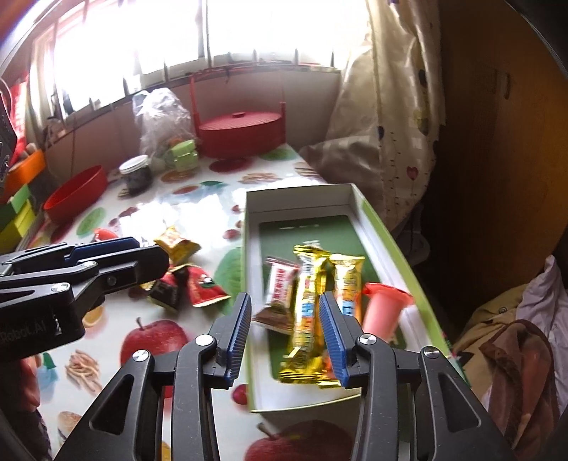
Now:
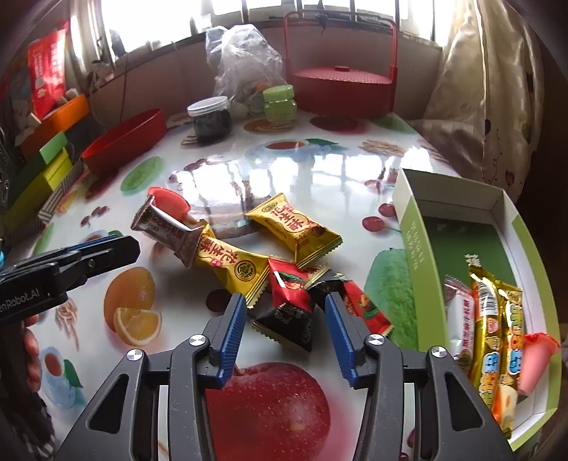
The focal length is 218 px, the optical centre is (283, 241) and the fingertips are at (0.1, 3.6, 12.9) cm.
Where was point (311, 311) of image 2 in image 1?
[176, 286]
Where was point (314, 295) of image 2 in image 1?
[177, 277]
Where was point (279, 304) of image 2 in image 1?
[158, 282]
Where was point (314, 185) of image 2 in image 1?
[197, 216]
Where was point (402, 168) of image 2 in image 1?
[246, 192]
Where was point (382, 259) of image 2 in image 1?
[230, 254]
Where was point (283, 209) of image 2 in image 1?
[169, 233]
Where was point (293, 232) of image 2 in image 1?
[170, 245]
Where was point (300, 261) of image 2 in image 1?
[175, 261]
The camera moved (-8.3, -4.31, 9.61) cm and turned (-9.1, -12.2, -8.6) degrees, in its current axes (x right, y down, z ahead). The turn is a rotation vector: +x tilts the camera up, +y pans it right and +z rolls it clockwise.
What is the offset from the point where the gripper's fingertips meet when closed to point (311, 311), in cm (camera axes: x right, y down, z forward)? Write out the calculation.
Match in image 1: (176, 286)
Lens distortion: too large to triangulate
Estimated depth ≈ 12.5 cm
Right of the camera ≈ 1.7 cm
Down from the camera ≈ 4.2 cm
Offset = (right, down, depth) - fingertips = (1.7, 4.2, 12.5) - (0.1, 3.6, 12.9) = (1.6, 0.6, -0.4) cm
Between the fingers? yes
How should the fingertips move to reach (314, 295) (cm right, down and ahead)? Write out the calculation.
Match in image 1: (177, 277)
Lens distortion: too large to triangulate
Estimated depth ≈ 12.7 cm
Right of the camera ≈ 1.9 cm
Down from the camera ≈ 3.3 cm
Offset = (right, down, depth) - fingertips = (1.9, 3.3, 12.7) - (0.1, 3.6, 12.9) = (1.8, -0.3, -0.2) cm
Between the fingers? yes
